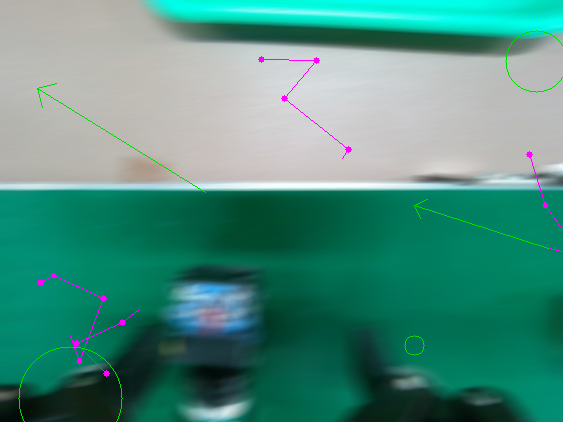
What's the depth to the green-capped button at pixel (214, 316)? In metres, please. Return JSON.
{"result_m": 0.142}
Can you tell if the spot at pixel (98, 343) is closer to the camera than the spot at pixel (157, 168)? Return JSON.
{"result": true}
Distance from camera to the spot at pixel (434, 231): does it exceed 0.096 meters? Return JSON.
{"result": true}
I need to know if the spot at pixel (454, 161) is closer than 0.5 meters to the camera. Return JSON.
{"result": true}
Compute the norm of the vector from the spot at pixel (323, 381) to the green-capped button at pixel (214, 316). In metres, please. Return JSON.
{"result_m": 0.076}
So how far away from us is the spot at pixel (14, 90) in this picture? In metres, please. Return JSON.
{"result_m": 0.231}
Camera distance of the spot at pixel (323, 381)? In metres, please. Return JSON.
{"result_m": 0.178}
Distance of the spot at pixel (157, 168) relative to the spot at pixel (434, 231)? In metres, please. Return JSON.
{"result_m": 0.179}
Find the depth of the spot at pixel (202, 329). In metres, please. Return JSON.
{"result_m": 0.141}
